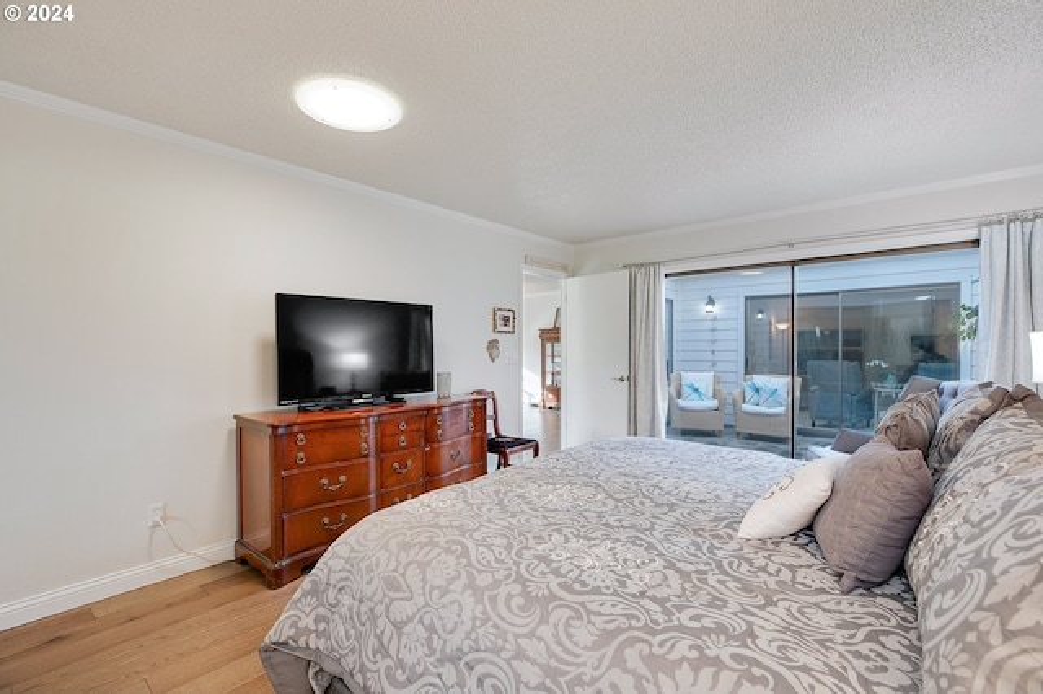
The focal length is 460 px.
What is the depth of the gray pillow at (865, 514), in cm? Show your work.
Endpoints: (911, 449), (845, 592)
True span ≈ 36.3 cm
Apparent span = √((911 - 845)² + (592 - 449)²) = 157 px
Depth = focal length · true span / apparent span = 460 · 36.3 / 157 = 106.4 cm
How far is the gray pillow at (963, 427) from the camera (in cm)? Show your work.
Endpoints: (1006, 388), (932, 475)
True span ≈ 33.1 cm
Apparent span = √((1006 - 932)² + (475 - 388)²) = 114 px
Depth = focal length · true span / apparent span = 460 · 33.1 / 114 = 133.6 cm
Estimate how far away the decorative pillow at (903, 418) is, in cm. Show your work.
Endpoints: (877, 424), (937, 424)
True span ≈ 19.1 cm
Apparent span = 937 - 877 = 60 px
Depth = focal length · true span / apparent span = 460 · 19.1 / 60 = 146.4 cm
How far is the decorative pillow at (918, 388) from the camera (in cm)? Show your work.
Endpoints: (900, 393), (941, 381)
True span ≈ 23.2 cm
Apparent span = √((941 - 900)² + (393 - 381)²) = 43 px
Depth = focal length · true span / apparent span = 460 · 23.2 / 43 = 248.2 cm
